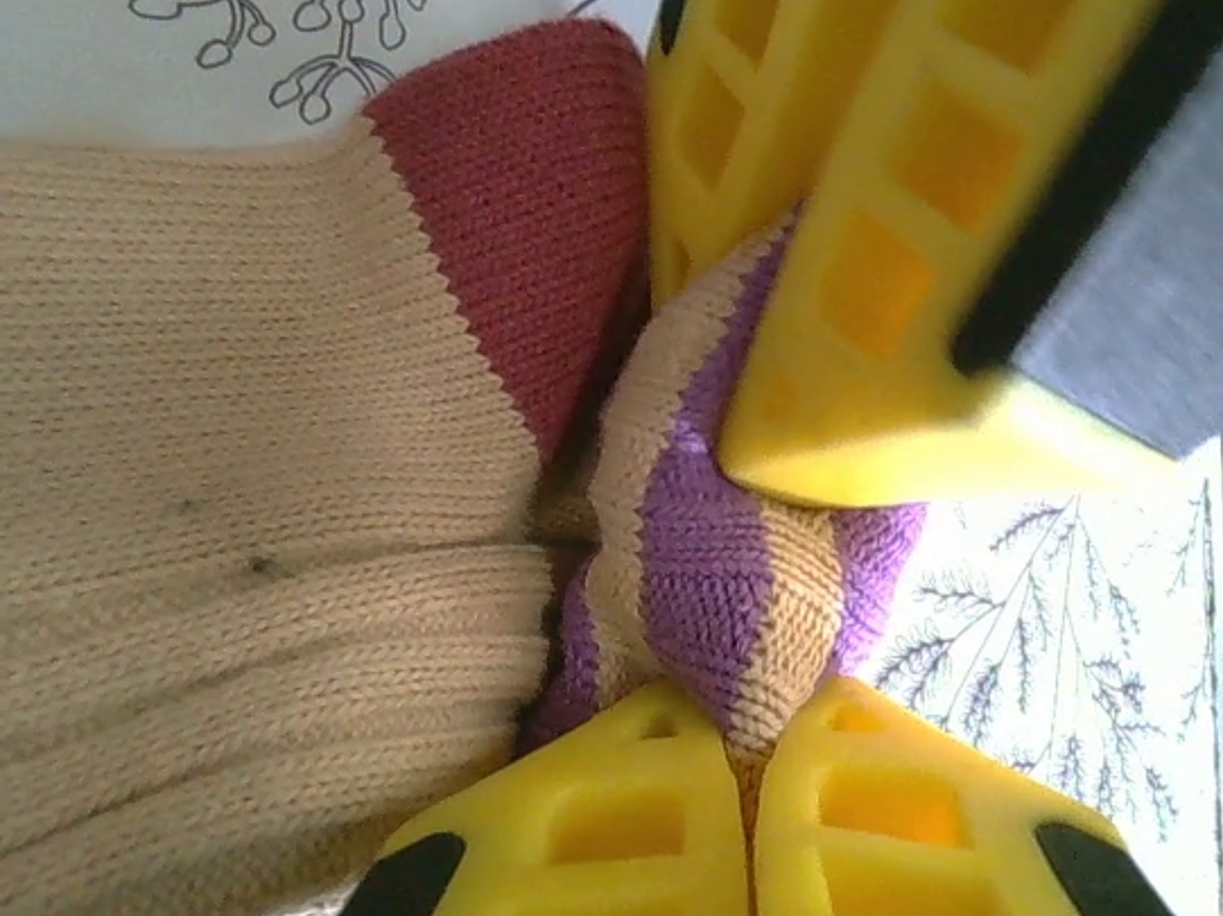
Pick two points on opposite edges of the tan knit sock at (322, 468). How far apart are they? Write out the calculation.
Real size ≈ 7.3 cm
Edge pixels: (322, 143), (322, 889)
Apparent size = 889 − 143 = 746 px
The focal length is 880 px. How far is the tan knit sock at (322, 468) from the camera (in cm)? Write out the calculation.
Distance = focal length × real size / apparent size = 880 × 7.3 / 746 = 8.6 cm
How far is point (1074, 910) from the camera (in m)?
0.054
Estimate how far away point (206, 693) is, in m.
0.076
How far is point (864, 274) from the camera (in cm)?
6.7
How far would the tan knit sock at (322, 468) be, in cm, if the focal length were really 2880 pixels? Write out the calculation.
Distance = focal length × real size / apparent size = 2880 × 7.3 / 746 = 28.2 cm
